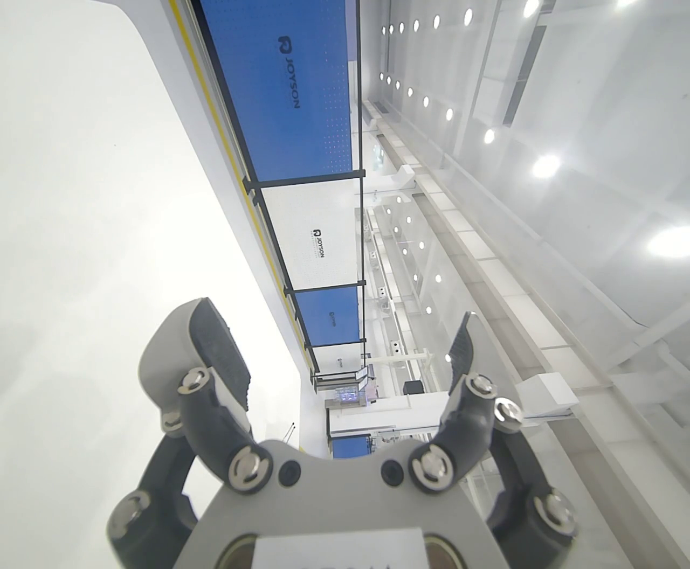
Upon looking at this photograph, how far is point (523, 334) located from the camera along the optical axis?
10.747ft

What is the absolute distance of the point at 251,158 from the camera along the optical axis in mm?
2006

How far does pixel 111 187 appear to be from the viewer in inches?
9.06

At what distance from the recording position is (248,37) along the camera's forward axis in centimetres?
153.4

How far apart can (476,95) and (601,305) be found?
3.390 meters

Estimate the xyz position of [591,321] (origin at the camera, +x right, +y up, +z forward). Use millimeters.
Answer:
(2845, -224, 2726)

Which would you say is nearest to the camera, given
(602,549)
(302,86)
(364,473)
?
(364,473)

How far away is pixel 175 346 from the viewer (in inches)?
3.31

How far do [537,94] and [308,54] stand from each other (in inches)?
111.27

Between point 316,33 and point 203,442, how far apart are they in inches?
89.68

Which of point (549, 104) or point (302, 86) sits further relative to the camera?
point (549, 104)

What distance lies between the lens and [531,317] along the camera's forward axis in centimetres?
329.5

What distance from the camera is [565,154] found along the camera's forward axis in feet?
8.500

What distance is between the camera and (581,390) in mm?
2685

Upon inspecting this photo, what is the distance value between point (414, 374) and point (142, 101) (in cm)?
520.5

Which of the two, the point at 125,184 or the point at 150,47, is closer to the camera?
the point at 125,184

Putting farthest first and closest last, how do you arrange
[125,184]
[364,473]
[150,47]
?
[150,47]
[125,184]
[364,473]

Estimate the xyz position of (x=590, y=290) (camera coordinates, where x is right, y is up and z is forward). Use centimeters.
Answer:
(278.4, 12.4, 268.8)

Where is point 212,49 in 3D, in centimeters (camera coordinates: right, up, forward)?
(-85.4, 165.0, 156.2)

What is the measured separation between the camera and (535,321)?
325.3 cm

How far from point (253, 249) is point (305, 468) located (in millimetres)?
2333

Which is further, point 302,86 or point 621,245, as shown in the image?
point 621,245

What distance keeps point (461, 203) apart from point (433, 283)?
1.630 m
